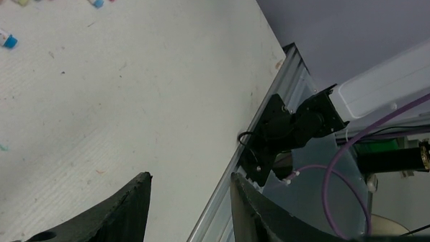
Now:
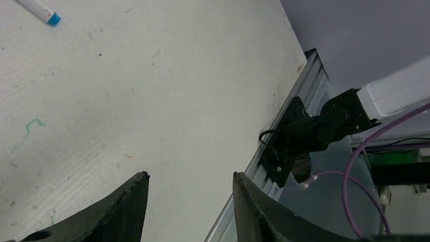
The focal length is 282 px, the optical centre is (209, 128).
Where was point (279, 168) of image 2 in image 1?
[258, 168]
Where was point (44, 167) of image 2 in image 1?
[9, 192]
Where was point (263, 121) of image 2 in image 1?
[240, 122]
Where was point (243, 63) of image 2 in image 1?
[218, 65]
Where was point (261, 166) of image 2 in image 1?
[240, 166]
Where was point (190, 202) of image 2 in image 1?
[167, 210]
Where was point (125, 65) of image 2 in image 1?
[91, 81]
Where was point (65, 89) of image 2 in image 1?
[27, 111]
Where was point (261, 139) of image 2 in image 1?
[240, 140]
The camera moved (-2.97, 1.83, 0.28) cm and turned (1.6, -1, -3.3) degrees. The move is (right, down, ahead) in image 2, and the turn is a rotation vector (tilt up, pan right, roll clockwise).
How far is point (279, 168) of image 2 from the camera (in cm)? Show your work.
Match in image 1: (258, 168)
Lens distortion: small
Corrected for the turn = (258, 168) rotated by (-1.6, 1, 3.3) degrees = (261, 179)
Parallax in x = 261 - 279 = -18 px
Pixels from centre = 261 - 209 = 52 px
Depth = (focal length * move right - pixels from centre * move ahead) / parallax = (282 * (-2.97) - 52 * 0.28) / (-18) = (-837.54 - 14.56) / (-18) = -852.1 / (-18) = 47.3 cm
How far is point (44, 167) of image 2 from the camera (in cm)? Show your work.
Match in image 1: (9, 192)
Lens distortion: small
Corrected for the turn = (9, 192) rotated by (-1.6, 1, 3.3) degrees = (12, 188)
Parallax in x = 12 - 44 = -32 px
Pixels from centre = 12 - 209 = -197 px
Depth = (focal length * move right - pixels from centre * move ahead) / parallax = (282 * (-2.97) - (-197) * 0.28) / (-32) = (-837.54 - (-55.16)) / (-32) = -782.38 / (-32) = 24.4 cm
